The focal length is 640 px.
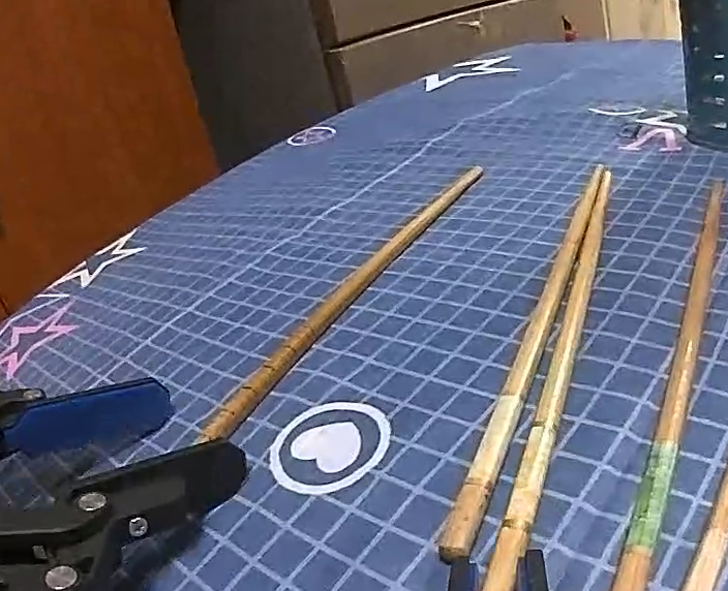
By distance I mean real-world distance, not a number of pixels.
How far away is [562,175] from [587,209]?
60mm

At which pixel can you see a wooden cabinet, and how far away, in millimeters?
(10,116), 750 millimeters

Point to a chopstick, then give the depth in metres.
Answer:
[553, 395], 0.165 metres

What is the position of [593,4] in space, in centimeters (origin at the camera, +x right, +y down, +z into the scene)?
(53.7, -76.8, 144.0)

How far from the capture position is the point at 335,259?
29.0 cm

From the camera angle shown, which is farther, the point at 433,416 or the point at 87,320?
the point at 87,320

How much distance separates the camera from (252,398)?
0.206m

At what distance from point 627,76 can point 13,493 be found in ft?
1.676

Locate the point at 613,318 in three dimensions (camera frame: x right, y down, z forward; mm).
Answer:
(79, 6, 193)

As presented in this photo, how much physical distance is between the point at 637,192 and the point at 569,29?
56.89 inches

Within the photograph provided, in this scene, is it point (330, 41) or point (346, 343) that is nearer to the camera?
point (346, 343)

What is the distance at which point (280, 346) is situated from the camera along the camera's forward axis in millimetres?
237

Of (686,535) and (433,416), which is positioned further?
(433,416)

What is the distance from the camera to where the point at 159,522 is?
15.0cm

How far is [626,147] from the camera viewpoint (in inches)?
13.05

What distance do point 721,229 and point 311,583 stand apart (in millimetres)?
203

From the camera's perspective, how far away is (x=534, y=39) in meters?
1.072

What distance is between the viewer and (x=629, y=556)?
4.45 inches

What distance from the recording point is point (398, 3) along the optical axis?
2.815 ft
